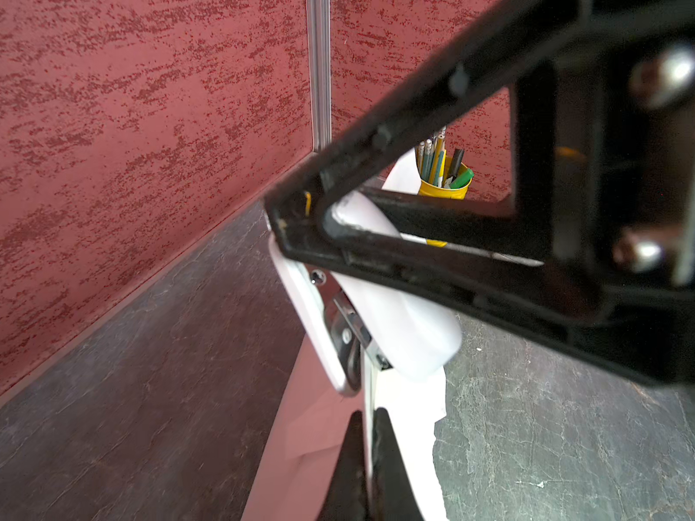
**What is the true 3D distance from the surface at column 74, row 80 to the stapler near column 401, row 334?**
15.5 inches.

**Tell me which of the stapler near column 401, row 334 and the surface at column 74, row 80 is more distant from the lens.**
The surface at column 74, row 80.

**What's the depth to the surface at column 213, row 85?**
16.8 inches.

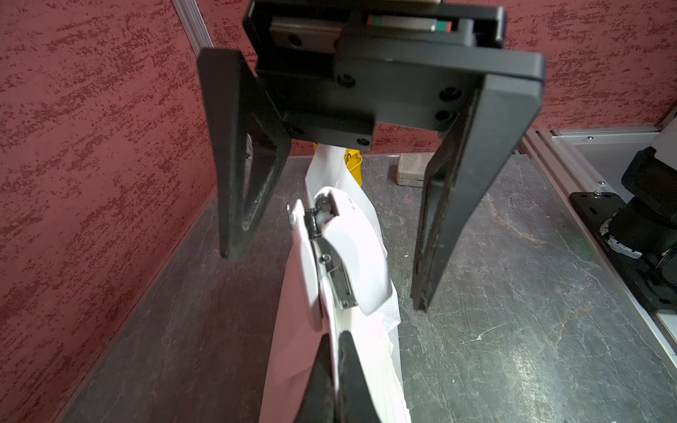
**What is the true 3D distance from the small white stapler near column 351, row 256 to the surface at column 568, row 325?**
14.7 inches.

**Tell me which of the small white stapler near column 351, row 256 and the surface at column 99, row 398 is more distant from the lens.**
The surface at column 99, row 398.

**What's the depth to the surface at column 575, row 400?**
10.0 inches.

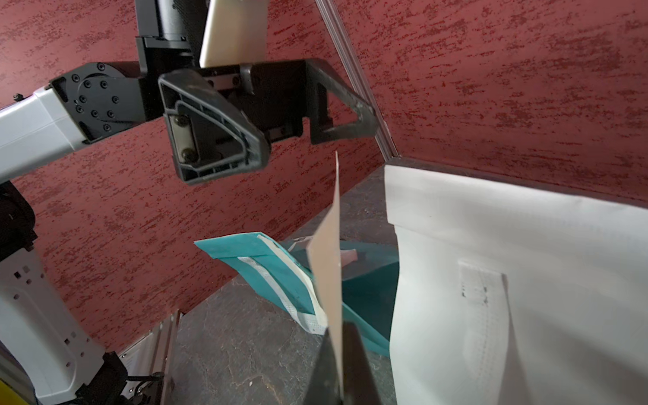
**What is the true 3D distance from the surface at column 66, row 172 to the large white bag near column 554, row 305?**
33.1 inches.

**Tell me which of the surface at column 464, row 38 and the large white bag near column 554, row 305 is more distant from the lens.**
The surface at column 464, row 38.

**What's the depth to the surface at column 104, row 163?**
26.2 inches.

